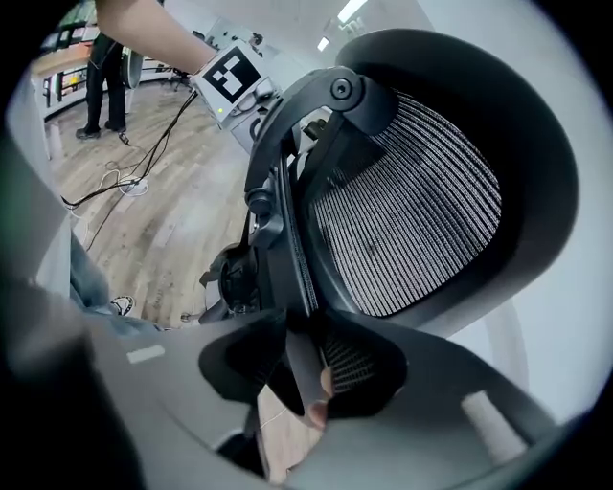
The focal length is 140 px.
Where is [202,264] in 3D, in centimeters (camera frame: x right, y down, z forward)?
(-76.3, 16.9, 92.0)

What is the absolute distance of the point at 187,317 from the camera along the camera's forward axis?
0.674 m

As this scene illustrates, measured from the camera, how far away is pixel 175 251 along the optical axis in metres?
0.808

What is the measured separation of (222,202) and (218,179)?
0.343 m

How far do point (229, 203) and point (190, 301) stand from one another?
3.270ft

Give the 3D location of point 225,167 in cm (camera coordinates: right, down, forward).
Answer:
(-101.7, -93.6, 155.7)

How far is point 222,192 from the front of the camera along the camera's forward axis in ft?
4.435

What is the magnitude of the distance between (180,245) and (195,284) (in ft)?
1.018

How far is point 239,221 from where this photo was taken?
4.438 ft

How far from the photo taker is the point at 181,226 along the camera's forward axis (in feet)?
2.974

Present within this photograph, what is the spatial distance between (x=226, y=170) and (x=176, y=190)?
2.376ft

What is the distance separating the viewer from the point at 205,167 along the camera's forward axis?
131.9 cm

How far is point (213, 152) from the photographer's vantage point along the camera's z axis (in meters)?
1.494

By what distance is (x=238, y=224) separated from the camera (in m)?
1.323

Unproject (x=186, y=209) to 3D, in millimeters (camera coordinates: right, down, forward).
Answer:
(-1003, -271, 986)

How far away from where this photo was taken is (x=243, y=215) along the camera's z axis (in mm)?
1422
